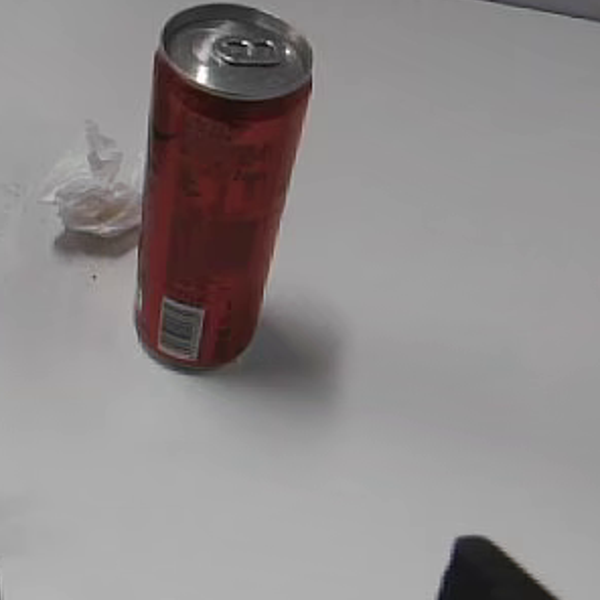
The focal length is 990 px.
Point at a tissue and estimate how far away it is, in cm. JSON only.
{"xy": [90, 183], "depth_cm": 45.7}
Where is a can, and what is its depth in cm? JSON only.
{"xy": [234, 65], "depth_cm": 34.0}
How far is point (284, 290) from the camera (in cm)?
48.1
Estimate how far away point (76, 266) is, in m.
0.472
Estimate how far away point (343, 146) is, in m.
0.553
